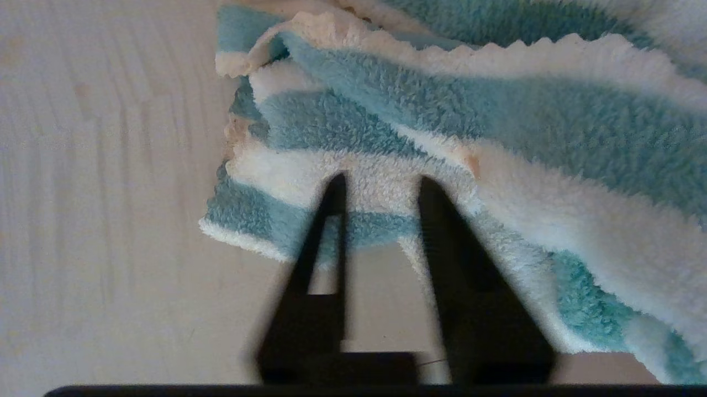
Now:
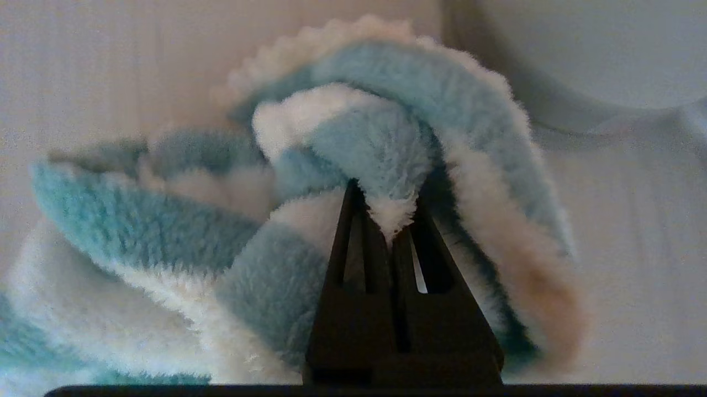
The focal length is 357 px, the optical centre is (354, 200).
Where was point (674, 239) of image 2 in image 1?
out of view
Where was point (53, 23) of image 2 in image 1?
out of view
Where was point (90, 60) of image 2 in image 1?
out of view
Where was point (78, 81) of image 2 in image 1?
[76, 19]
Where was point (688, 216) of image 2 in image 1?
out of view
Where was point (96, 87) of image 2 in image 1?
[90, 20]
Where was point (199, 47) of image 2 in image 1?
out of view
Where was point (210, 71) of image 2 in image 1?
out of view
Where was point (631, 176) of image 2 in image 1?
out of view
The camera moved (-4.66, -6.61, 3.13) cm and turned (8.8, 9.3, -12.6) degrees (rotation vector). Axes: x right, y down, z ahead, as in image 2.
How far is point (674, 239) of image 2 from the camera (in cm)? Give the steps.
In image 1: out of view, so can't triangulate
Depth ≈ 17.6 cm
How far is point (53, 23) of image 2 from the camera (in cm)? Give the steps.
In image 1: out of view, so can't triangulate
Depth ≈ 21.1 cm
